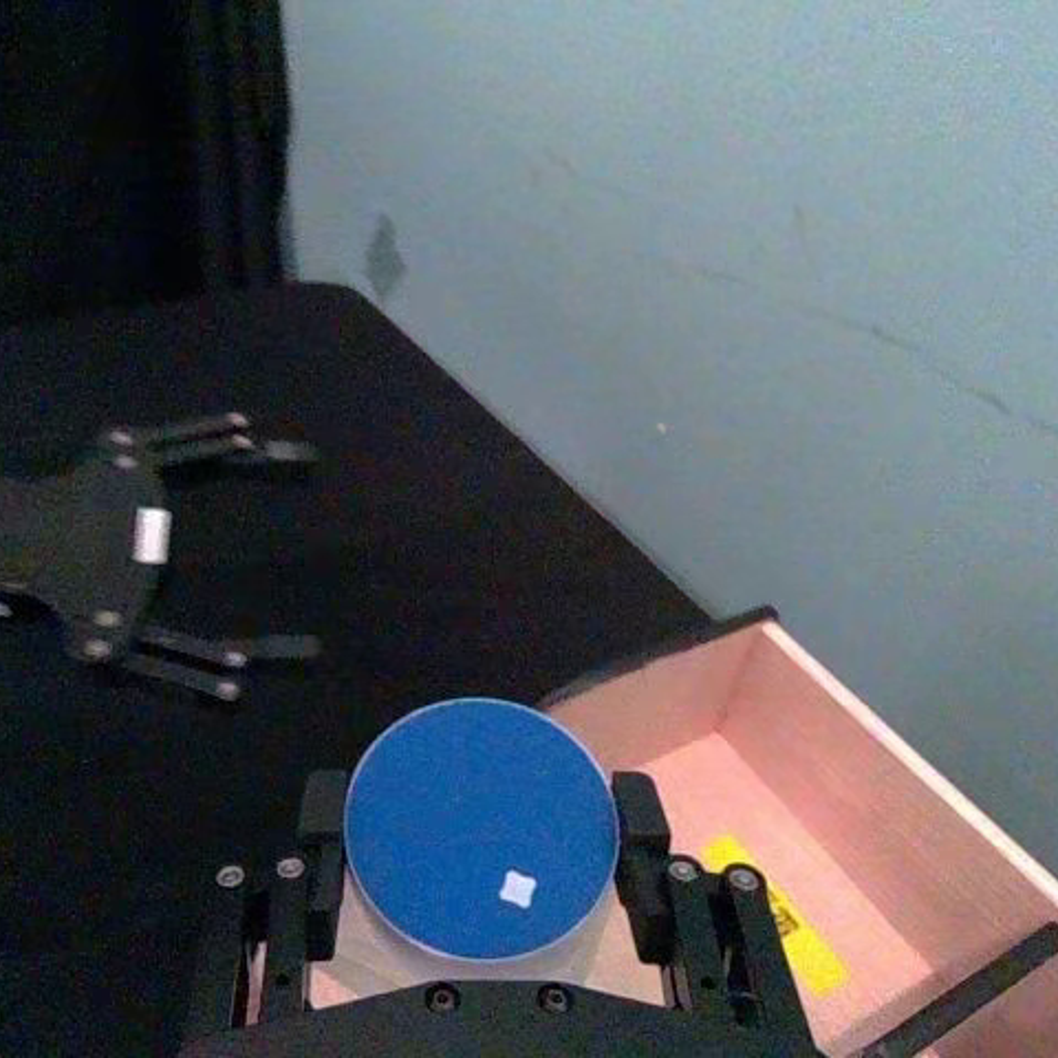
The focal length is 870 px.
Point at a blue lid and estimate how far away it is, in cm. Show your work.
Pixel: (481, 816)
Endpoints: (344, 828), (616, 828)
Size in the image = 616 - 344 = 272 px
Real size: about 4.7 cm
Depth = focal length * real size / size in the image = 870 * 4.7 / 272 = 15.0 cm
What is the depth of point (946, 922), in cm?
23.6
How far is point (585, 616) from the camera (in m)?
0.473
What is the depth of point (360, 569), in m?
0.489
